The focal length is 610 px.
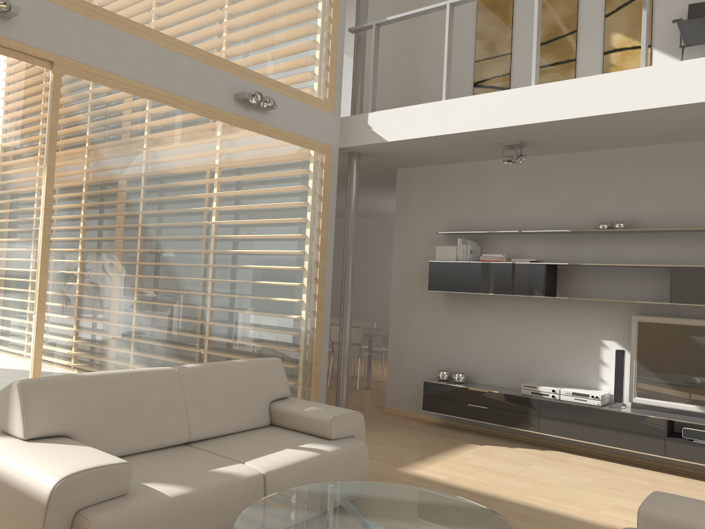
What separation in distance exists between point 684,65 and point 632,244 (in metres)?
1.66

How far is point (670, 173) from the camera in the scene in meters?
5.14

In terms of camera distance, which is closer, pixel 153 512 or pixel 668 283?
pixel 153 512

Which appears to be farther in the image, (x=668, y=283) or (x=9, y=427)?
(x=668, y=283)

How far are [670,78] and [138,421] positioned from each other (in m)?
4.02

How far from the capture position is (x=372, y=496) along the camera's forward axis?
292 centimetres

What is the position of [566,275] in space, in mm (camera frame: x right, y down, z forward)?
(1973, 98, 5616)

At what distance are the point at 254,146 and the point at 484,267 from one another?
2.41 metres

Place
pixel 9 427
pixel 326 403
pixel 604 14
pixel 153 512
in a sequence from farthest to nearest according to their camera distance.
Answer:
pixel 326 403 > pixel 604 14 > pixel 9 427 > pixel 153 512

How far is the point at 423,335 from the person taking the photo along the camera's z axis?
651 cm

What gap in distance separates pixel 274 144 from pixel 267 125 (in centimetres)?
17

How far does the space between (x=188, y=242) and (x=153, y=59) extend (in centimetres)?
132

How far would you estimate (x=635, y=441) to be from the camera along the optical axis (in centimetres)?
490

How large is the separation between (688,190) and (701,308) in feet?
3.19

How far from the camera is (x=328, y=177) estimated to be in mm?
5832

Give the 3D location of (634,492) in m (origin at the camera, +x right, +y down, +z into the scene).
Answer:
(2.01, 1.63, 4.35)

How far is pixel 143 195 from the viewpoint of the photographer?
426cm

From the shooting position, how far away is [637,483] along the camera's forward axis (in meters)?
4.58

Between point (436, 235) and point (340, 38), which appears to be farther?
point (436, 235)

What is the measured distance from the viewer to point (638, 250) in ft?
17.2

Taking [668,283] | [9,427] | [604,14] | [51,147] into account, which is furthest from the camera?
[604,14]

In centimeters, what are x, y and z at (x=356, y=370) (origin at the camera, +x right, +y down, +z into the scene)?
(7, 172, 985)

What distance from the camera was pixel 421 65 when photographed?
22.1ft
